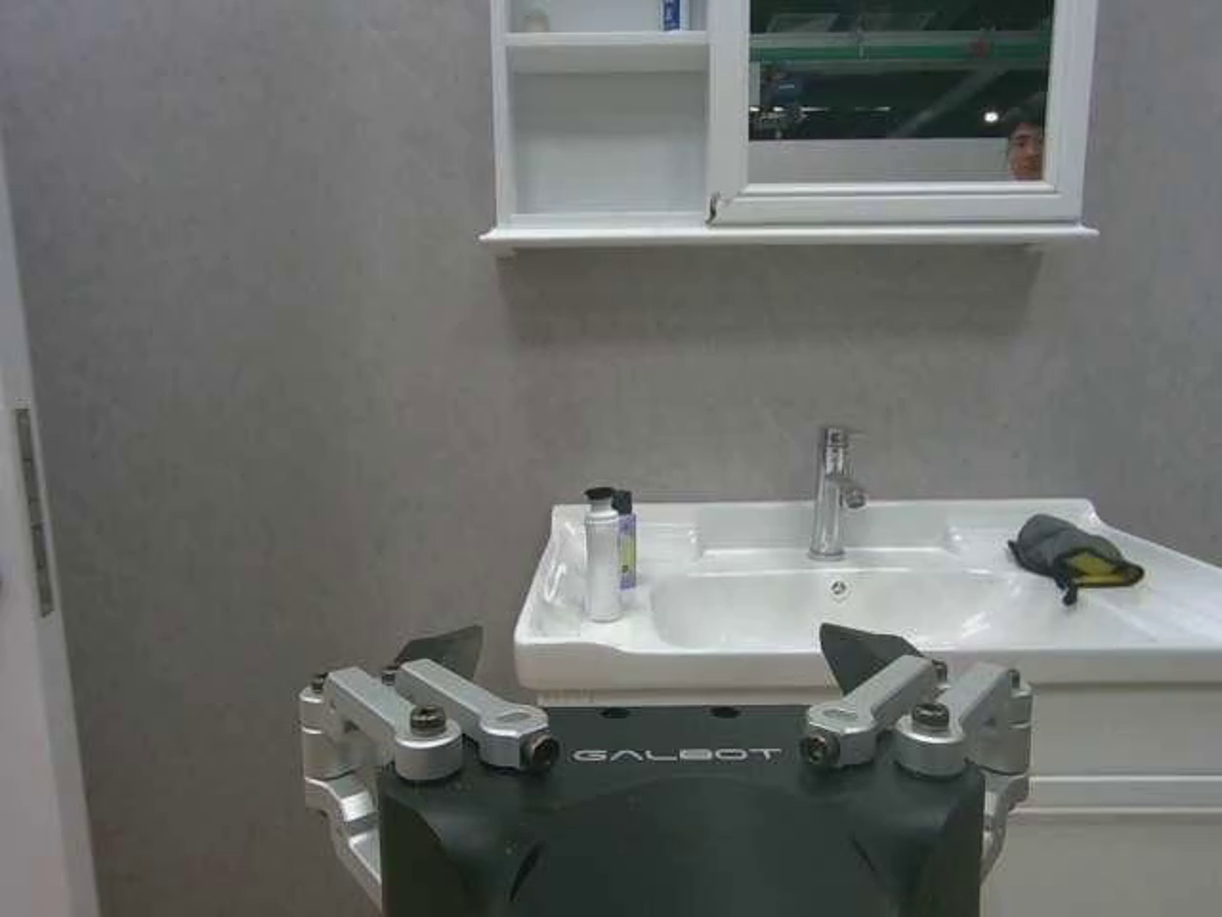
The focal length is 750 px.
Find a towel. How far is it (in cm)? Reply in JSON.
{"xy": [1074, 554], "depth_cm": 95.8}
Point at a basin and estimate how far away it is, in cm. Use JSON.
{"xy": [879, 602], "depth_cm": 103.0}
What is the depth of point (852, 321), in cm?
110.1
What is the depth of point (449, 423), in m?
1.13
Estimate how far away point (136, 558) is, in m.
1.17
